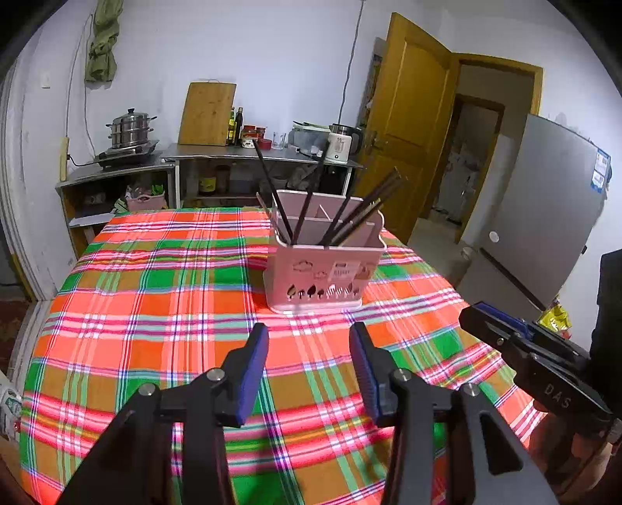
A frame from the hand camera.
* **depth order the wooden door at (404, 128) vs the pink utensil holder at (324, 268) - farther:** The wooden door
* **the plaid tablecloth at (163, 295)/the kettle at (340, 147) closer to camera:** The plaid tablecloth
* **real distance the plaid tablecloth at (163, 295) to the wooden door at (404, 128):** 1749mm
